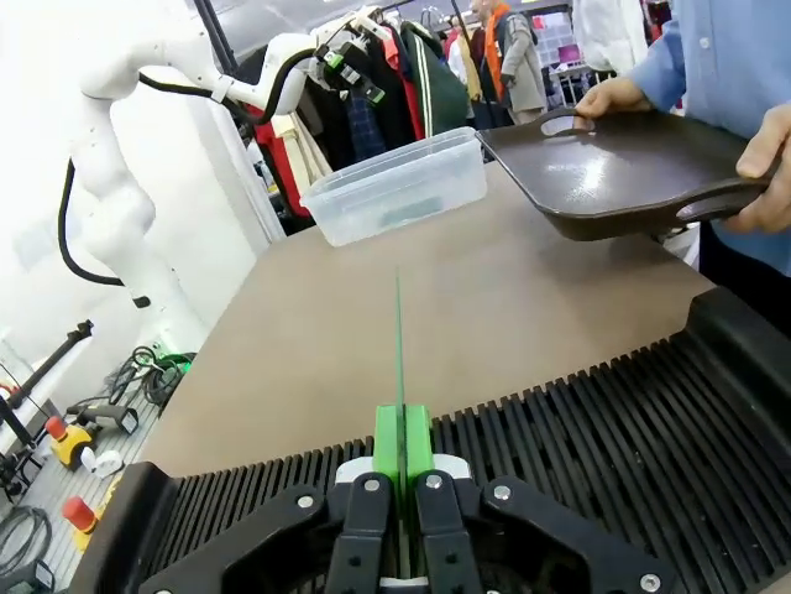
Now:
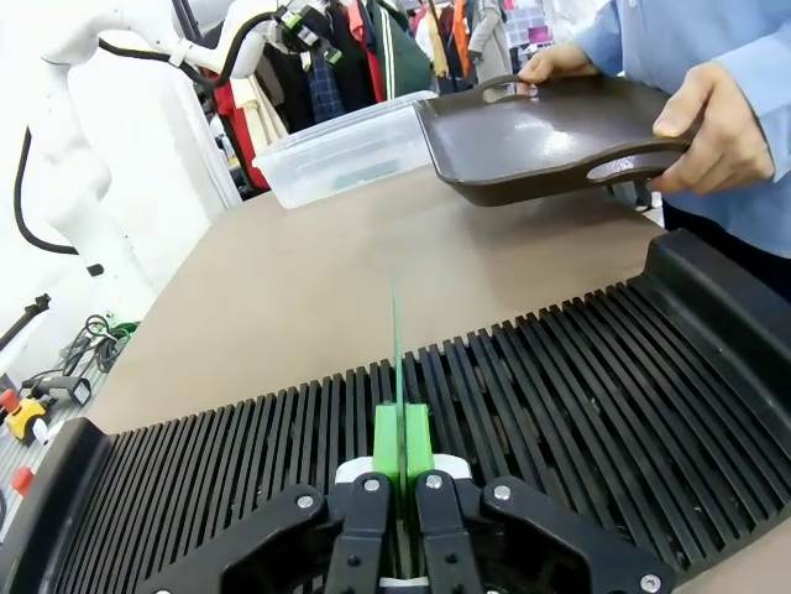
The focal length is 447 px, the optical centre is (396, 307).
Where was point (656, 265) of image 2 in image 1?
[698, 323]
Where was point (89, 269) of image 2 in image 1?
[135, 301]
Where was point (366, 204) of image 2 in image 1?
[413, 245]
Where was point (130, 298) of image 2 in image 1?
[177, 330]
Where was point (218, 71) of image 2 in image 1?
[261, 107]
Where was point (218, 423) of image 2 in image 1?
[286, 473]
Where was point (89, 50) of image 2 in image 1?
[130, 84]
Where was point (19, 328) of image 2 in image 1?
[61, 354]
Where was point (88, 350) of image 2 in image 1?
[135, 380]
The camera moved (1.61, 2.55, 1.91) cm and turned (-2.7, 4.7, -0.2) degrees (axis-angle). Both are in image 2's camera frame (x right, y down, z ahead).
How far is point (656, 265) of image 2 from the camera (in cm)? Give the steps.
Match in image 1: (698, 323)
Lens distortion: too large to triangulate
Estimated depth ≈ 24.7 cm
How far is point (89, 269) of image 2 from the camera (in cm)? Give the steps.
Match in image 1: (135, 301)
Lens distortion: too large to triangulate
Estimated depth ≈ 77.9 cm
